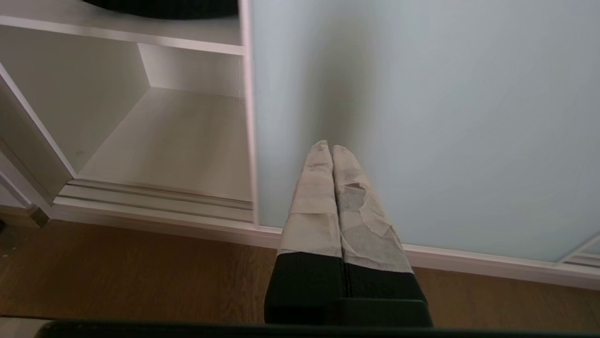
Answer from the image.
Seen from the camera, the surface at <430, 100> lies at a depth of 46.4 centimeters.
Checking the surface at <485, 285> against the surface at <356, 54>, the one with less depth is the surface at <356, 54>.
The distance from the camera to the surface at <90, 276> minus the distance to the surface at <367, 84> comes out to 25.7 centimeters.
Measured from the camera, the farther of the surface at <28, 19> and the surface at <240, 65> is the surface at <240, 65>.
